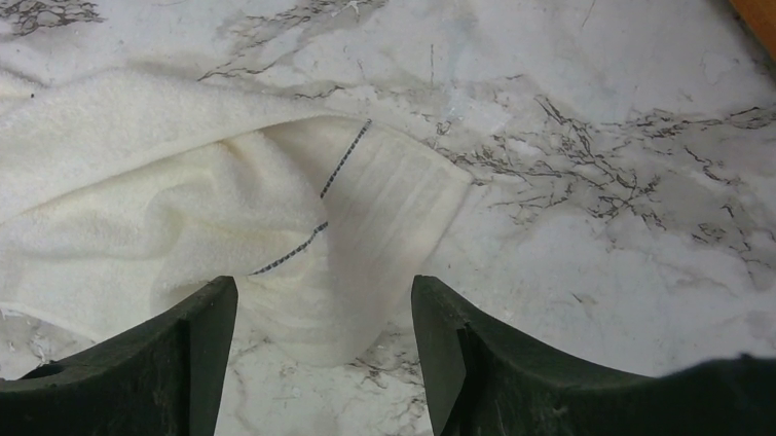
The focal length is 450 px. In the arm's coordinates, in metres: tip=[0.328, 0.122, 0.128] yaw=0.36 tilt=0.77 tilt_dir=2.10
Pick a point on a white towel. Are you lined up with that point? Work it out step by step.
White towel: at (125, 184)
Going straight down, the gripper lands at: (364, 236)
Offset right in the image ≈ -0.152 m
Offset up in the image ≈ 0.031 m
Image right, in the arm's axes = (cos(yaw), sin(yaw)) = (cos(0.36), sin(0.36)) = (0.936, 0.352)
Image up, in the arm's axes = (-sin(yaw), cos(yaw)) = (-0.352, 0.936)
Move = offset right × image right + offset up × image up = -0.152 × (0.936, 0.352) + 0.031 × (-0.352, 0.936) = (-0.153, -0.024) m
New position = tip + move = (0.328, 0.122) + (-0.153, -0.024) = (0.175, 0.098) m
Distance to move = √((-0.153)² + (-0.024)²) = 0.155 m
Lined up (within 0.02 m)? 0.155 ≥ 0.02, so no
